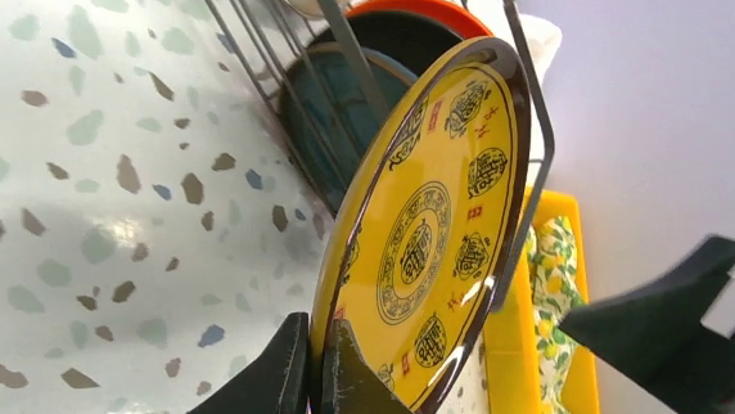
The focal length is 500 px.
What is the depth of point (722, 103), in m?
0.634
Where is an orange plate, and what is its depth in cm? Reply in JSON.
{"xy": [434, 8], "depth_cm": 30.1}
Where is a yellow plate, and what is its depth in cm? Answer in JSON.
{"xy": [423, 233], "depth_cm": 19.8}
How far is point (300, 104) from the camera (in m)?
0.306
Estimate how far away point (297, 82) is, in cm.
29.6
